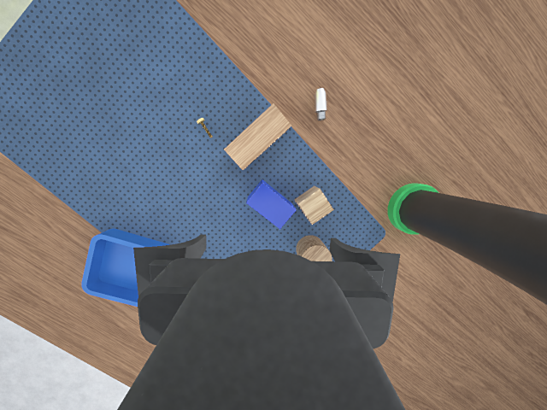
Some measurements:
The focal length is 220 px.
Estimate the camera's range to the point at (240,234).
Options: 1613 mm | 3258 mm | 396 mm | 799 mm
396 mm
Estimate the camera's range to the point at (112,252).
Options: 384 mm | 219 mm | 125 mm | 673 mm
384 mm
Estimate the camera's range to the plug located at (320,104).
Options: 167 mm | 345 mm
345 mm
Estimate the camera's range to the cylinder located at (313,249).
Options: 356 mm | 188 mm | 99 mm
356 mm
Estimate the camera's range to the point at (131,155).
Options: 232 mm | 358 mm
358 mm
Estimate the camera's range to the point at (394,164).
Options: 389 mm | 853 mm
389 mm
